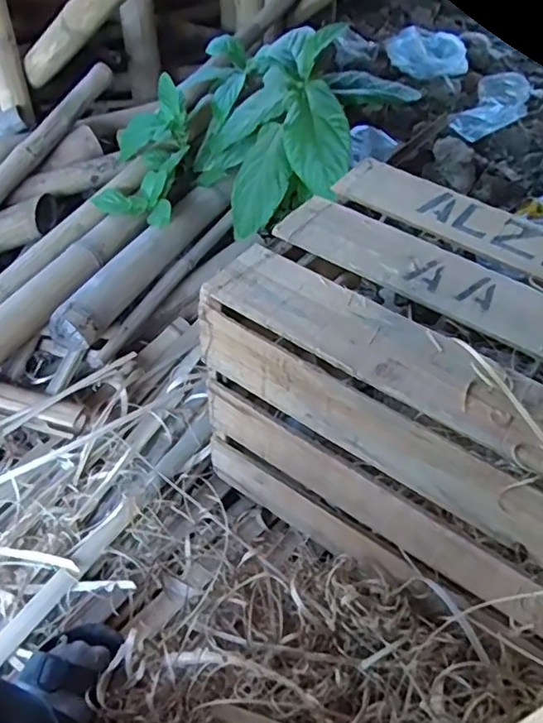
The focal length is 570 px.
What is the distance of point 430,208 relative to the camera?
695 millimetres

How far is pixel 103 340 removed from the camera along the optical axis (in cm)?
95.7

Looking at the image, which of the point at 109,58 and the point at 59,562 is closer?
the point at 59,562

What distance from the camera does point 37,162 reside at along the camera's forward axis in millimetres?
1142

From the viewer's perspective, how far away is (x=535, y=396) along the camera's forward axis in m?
0.511

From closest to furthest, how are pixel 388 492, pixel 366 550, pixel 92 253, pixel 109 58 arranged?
1. pixel 388 492
2. pixel 366 550
3. pixel 92 253
4. pixel 109 58

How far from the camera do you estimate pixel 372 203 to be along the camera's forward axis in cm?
71.1

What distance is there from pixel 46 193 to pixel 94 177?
10.8cm

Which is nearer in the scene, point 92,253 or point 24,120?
point 92,253

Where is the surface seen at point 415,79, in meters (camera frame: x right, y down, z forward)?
(0.435, -0.851, 1.724)

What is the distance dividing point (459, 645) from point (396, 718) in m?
0.119

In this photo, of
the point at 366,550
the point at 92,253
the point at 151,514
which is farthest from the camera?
the point at 92,253

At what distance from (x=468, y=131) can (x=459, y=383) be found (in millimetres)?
1254

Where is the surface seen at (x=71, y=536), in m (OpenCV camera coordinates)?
(-0.275, 0.240, 0.786)

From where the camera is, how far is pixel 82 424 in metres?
0.855

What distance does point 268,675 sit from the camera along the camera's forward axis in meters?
0.595

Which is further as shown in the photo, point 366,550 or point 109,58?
point 109,58

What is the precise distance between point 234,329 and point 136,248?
50.5 centimetres

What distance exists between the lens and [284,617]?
70.2 centimetres

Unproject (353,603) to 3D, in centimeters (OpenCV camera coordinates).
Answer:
(9.3, 27.7, 65.5)

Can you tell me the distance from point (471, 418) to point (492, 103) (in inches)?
55.95

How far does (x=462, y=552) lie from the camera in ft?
1.891

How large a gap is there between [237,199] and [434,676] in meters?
0.830
